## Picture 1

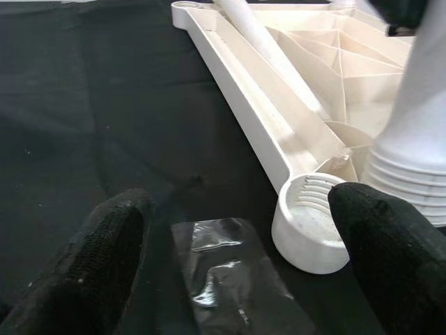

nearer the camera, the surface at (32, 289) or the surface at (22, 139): surface at (32, 289)
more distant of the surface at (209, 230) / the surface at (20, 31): surface at (20, 31)
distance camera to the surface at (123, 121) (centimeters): 26.9
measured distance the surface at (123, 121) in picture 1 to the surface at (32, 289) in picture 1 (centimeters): 23.0
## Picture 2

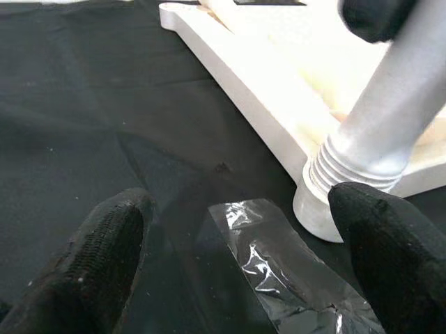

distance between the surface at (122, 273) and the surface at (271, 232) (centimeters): 12.7
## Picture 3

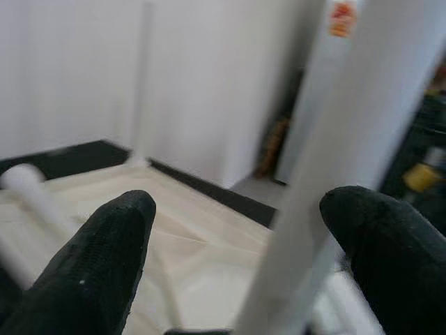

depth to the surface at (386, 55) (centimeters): 8.6
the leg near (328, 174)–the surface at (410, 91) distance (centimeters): 3.7
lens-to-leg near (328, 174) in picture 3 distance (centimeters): 9.9
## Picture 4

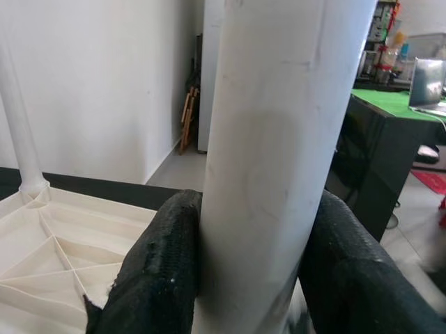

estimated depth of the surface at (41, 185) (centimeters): 55.6
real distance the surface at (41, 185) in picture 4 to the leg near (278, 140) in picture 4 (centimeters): 62.2
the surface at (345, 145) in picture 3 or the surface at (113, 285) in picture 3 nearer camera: surface at (113, 285) in picture 3
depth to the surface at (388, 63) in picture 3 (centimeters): 8.7
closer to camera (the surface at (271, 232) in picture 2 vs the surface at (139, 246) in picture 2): surface at (139, 246) in picture 2
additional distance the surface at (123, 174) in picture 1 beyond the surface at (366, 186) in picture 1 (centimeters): 13.2
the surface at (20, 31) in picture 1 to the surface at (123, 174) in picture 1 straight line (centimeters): 34.1
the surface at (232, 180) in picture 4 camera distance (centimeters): 6.1
